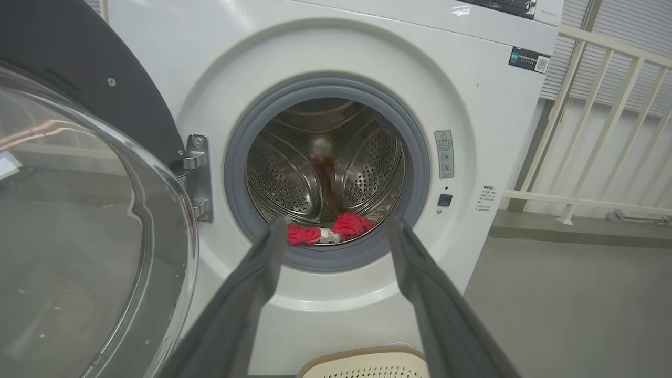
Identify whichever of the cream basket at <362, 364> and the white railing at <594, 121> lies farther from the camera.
The white railing
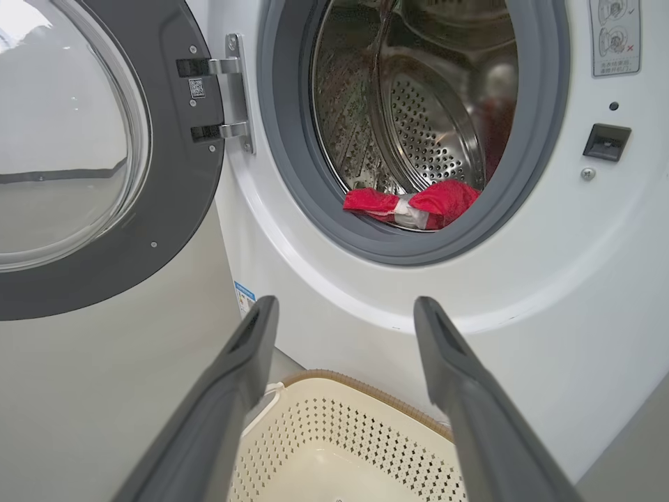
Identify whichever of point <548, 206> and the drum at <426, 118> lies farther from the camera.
The drum at <426, 118>
